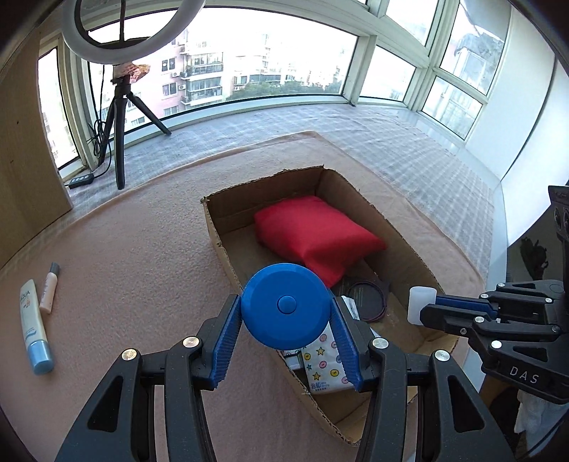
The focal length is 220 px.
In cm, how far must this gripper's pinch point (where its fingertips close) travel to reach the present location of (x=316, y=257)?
7.1

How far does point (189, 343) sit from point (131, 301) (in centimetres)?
17.8

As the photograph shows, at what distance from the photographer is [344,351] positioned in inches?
3.47

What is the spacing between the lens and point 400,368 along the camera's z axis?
6.1 centimetres

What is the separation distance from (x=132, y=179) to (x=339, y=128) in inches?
20.74

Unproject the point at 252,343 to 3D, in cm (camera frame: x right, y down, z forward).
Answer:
(-3.2, 9.8, 19.4)

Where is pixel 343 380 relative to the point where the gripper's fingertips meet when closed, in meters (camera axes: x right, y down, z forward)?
(0.044, 0.070, 0.007)

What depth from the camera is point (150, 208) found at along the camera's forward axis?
0.27 meters

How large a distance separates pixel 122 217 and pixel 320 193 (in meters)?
0.30

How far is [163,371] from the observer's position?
0.06 m

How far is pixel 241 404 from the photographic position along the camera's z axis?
15.6 cm

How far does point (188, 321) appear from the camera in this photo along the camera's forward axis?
0.643ft

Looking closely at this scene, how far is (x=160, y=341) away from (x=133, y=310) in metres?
0.05

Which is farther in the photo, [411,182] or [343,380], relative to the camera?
[411,182]

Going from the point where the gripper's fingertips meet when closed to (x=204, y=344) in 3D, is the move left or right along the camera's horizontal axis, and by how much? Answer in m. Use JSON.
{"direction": "left", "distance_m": 0.032}

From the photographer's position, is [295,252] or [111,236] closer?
[295,252]

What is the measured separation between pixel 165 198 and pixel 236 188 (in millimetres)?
140

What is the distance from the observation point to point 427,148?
0.63 metres

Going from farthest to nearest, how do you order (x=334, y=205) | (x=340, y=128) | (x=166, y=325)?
1. (x=340, y=128)
2. (x=334, y=205)
3. (x=166, y=325)

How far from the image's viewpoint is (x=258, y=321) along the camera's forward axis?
0.11 meters

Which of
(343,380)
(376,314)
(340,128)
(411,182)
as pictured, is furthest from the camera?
(340,128)

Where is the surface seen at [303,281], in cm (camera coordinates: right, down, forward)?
(1.0, 2.2, 12.0)

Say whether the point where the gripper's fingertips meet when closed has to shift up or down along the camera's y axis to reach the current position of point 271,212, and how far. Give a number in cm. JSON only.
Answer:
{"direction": "up", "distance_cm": 6.6}

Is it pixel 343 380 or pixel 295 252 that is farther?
pixel 295 252

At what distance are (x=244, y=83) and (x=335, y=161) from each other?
0.37 meters

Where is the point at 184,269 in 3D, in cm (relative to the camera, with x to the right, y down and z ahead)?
(-11.5, 3.2, 22.9)

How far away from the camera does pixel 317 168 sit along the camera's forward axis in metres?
0.27
